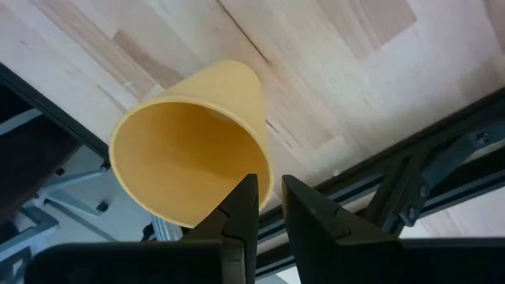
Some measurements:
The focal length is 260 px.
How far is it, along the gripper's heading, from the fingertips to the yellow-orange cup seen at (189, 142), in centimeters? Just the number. 7.3
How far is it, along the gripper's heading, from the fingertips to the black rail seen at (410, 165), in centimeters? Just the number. 8.0
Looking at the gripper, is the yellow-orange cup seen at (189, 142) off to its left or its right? left
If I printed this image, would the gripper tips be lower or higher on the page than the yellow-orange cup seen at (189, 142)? lower
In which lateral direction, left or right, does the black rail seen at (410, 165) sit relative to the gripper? right
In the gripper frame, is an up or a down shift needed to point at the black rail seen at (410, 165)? down
